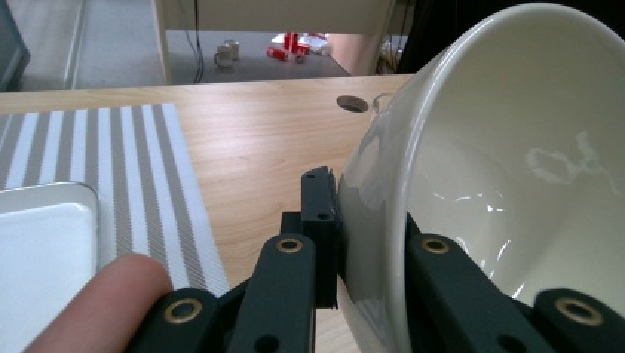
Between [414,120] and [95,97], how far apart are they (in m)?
0.438

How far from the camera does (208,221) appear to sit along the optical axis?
278 mm

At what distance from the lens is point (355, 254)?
78mm

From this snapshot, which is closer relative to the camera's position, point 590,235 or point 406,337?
point 406,337

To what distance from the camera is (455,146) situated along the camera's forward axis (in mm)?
123

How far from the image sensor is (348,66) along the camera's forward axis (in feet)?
7.317

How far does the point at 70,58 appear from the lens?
1719 mm

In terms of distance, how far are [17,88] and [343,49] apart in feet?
5.890

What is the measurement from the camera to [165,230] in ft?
0.868

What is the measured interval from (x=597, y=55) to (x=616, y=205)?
1.77 inches

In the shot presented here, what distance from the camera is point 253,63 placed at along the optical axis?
208.5 cm

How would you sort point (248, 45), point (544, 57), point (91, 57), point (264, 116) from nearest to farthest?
point (544, 57), point (264, 116), point (91, 57), point (248, 45)

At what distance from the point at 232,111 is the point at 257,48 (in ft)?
6.743

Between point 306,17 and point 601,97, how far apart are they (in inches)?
68.66

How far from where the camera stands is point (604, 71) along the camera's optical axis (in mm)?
93

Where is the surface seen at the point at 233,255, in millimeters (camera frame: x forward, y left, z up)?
(258, 63, -63)

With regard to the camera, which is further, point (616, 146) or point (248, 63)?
point (248, 63)

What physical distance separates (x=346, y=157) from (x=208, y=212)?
170mm

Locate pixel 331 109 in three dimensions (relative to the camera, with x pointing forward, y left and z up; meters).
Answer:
(0.460, -0.028, 0.096)

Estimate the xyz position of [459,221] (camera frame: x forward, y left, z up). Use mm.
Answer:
(129, -59, -18)

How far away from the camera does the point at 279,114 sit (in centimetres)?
42.6

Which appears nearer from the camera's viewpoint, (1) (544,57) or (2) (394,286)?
(2) (394,286)

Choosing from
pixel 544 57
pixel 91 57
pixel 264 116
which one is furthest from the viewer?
pixel 91 57
